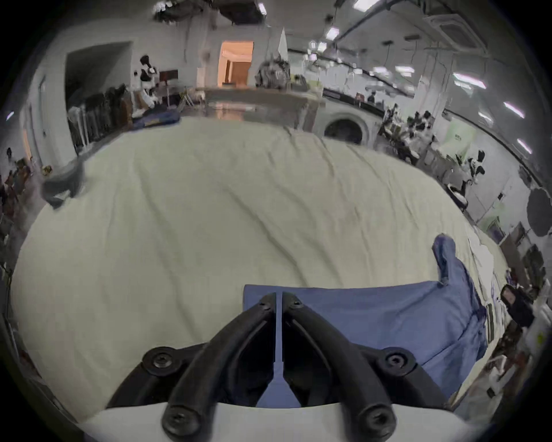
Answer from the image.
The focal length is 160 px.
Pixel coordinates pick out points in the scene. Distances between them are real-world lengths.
A straight line from the spot at pixel (x=206, y=215) to the spot at pixel (x=160, y=163) would be 9.6 in long.
The distance from the camera to the spot at pixel (x=146, y=199) is 10.1 in.
The distance from the spot at pixel (x=329, y=236) to the spot at pixel (x=197, y=304) is 9.2 in.
The spot at pixel (x=197, y=304) is at a depth of 6.7 in.
The distance between the lens and the spot at pixel (x=206, y=215) is 10.3 in.
